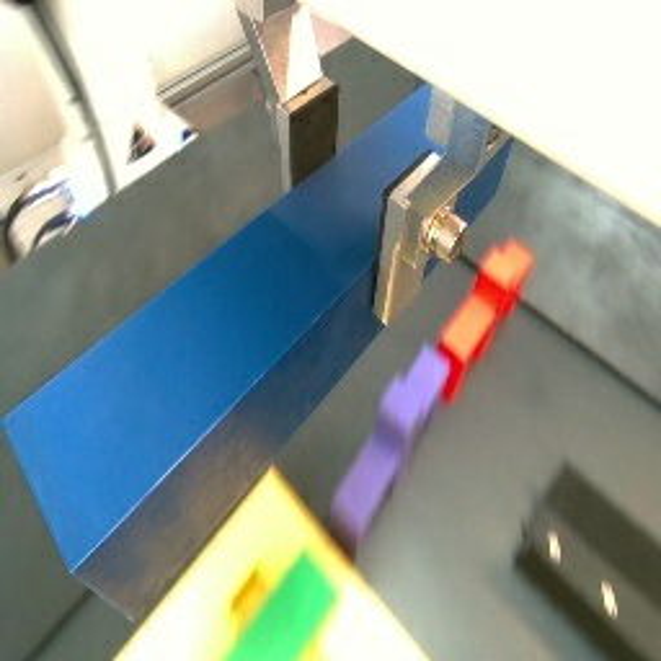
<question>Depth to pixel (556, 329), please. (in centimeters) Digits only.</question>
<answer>51</answer>
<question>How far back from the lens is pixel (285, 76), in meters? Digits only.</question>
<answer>0.14</answer>
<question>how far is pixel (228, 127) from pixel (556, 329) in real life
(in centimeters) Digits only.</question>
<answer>43</answer>
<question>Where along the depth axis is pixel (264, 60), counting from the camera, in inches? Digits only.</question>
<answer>5</answer>
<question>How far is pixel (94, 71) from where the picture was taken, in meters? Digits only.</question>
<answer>0.41</answer>
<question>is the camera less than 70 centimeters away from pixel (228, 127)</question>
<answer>yes</answer>
